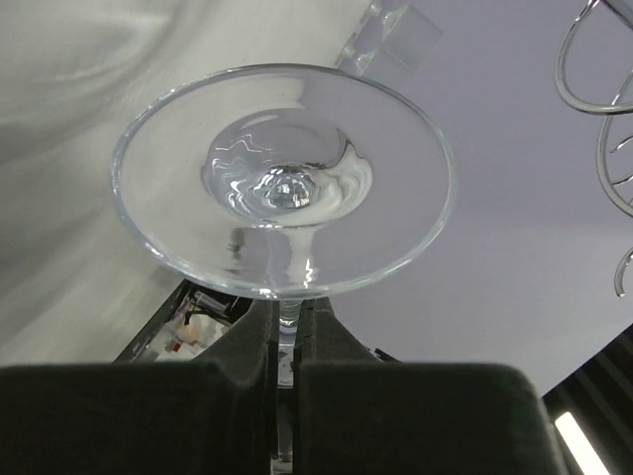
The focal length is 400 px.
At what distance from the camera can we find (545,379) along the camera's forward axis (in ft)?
3.470

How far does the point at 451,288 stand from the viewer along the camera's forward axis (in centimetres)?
98.6

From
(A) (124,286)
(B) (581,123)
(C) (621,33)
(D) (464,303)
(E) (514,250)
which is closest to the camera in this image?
(A) (124,286)

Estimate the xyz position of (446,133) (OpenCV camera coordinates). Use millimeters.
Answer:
(281, -225, 849)

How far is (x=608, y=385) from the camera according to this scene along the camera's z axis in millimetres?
1919

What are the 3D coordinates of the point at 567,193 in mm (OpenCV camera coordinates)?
(546, -95, 845)

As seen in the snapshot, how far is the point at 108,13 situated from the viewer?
0.067 metres

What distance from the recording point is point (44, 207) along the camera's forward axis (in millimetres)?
86

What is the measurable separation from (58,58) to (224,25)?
0.067m

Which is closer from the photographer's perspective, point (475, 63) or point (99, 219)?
point (99, 219)

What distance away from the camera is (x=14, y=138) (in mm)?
64

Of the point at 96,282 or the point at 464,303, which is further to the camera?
the point at 464,303

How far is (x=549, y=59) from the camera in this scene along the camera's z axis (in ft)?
2.509

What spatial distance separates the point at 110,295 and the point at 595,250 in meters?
1.017

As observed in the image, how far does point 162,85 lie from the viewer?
104mm

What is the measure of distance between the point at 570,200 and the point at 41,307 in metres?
0.975

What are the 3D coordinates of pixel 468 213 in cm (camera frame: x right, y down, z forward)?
(35.1, -5.5, 90.5)

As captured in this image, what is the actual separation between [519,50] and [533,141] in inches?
7.20

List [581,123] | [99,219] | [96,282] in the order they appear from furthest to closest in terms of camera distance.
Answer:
[581,123] > [96,282] > [99,219]

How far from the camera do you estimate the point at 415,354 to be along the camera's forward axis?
107.8 cm

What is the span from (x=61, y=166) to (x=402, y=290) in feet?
3.195

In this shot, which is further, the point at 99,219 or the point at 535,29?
the point at 535,29

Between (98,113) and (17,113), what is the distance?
0.023 metres
